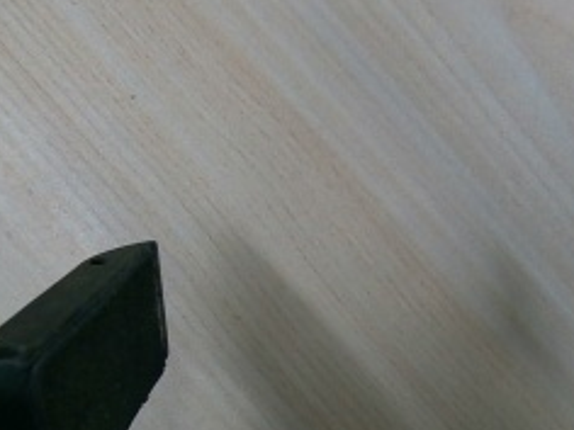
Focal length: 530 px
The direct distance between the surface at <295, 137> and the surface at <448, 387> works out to 2.6 inches.
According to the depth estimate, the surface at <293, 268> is 4.6 inches from the camera.
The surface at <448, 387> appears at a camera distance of 4.4 inches.
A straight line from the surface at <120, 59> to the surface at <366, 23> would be 2.2 inches long.
